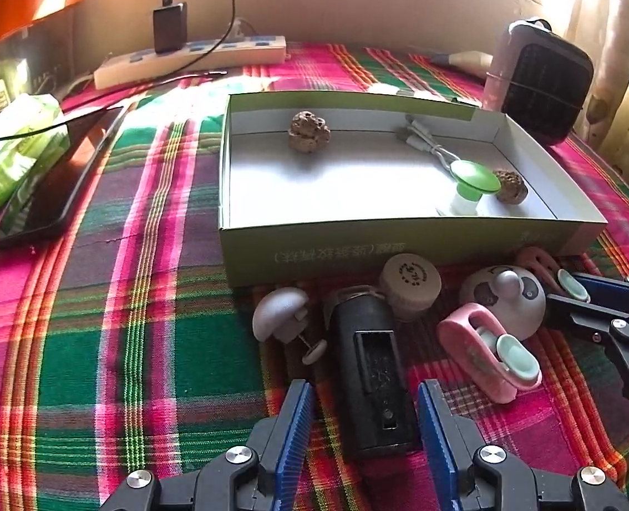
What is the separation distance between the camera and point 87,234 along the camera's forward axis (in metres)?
0.174

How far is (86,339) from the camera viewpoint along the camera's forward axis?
0.431 ft

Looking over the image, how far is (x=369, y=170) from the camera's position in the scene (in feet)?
0.736

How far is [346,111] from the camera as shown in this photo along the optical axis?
247mm

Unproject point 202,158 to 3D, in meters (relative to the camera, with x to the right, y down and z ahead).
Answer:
(-0.079, -0.069, 0.225)

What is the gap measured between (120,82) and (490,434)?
1.655 feet

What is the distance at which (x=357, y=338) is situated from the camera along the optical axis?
0.117 metres

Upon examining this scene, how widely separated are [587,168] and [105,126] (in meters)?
0.519

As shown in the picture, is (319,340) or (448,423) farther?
(319,340)

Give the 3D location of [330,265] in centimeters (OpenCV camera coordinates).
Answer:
(0.7, 0.4, 15.2)

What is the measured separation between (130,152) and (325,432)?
239 mm

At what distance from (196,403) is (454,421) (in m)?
0.094

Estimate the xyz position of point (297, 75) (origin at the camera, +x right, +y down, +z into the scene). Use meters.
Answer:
(-0.026, -0.205, 0.352)

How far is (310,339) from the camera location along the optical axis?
140 millimetres

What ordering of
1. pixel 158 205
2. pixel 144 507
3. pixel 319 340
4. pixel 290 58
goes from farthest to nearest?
1. pixel 290 58
2. pixel 158 205
3. pixel 319 340
4. pixel 144 507

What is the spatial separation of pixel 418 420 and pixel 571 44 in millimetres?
388

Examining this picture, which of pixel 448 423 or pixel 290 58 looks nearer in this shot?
pixel 448 423

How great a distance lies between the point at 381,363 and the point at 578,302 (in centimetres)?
10.7

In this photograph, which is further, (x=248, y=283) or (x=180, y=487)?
(x=248, y=283)

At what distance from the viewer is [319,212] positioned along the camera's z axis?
0.191 metres

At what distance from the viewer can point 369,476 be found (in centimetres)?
10.3

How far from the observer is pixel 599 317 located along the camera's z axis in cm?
11.8

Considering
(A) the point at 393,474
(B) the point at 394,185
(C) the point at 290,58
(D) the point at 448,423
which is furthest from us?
(C) the point at 290,58
